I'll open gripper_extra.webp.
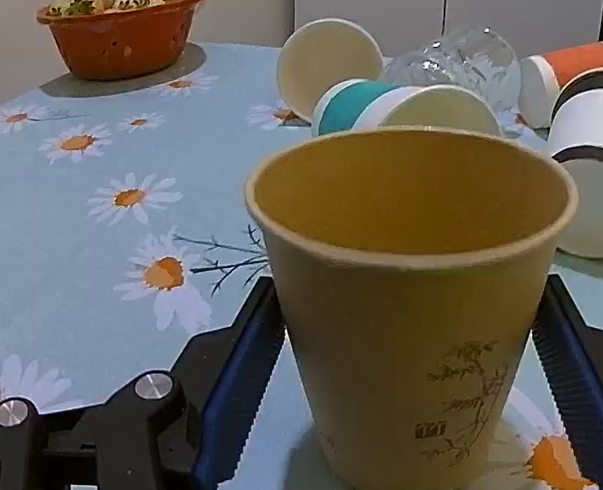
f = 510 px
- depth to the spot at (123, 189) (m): 0.288
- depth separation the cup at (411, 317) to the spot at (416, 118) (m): 0.115
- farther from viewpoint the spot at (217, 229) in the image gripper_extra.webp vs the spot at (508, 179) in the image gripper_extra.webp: spot at (217, 229) in the image gripper_extra.webp
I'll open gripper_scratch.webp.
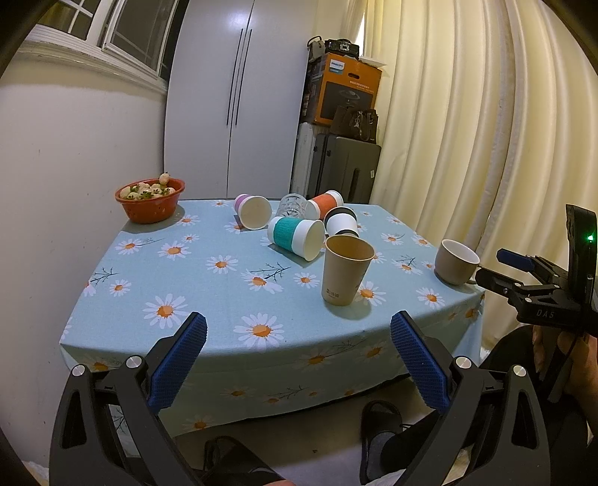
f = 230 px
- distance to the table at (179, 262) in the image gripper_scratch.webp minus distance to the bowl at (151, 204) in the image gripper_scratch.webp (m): -0.058
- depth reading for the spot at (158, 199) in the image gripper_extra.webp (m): 0.277
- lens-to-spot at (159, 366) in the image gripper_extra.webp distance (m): 0.180
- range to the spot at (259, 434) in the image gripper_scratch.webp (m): 0.450
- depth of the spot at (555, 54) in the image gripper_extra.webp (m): 0.320
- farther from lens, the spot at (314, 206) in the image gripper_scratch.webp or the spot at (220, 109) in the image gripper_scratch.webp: spot at (220, 109) in the image gripper_scratch.webp
